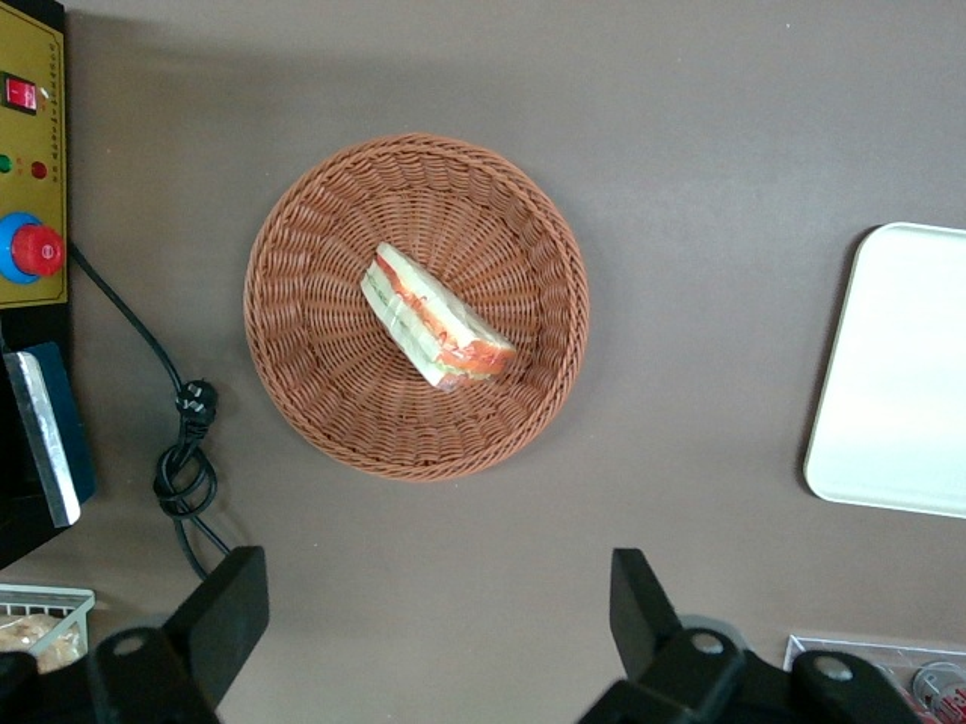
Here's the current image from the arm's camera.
Measure the gap from the fingertips to the basket seen at (x=438, y=196). I need it in centimetres.
about 41.1 cm

